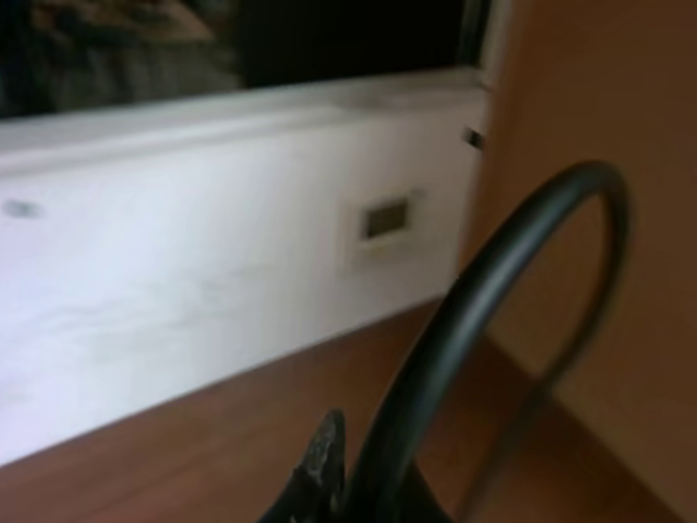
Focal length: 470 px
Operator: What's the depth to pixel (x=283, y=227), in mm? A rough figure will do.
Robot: 597
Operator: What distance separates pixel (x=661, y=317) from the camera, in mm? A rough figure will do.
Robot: 542
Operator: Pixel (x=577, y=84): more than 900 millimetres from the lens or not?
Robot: no
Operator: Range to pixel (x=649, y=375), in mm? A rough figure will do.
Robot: 571
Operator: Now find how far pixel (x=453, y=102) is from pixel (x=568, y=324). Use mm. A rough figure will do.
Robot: 346
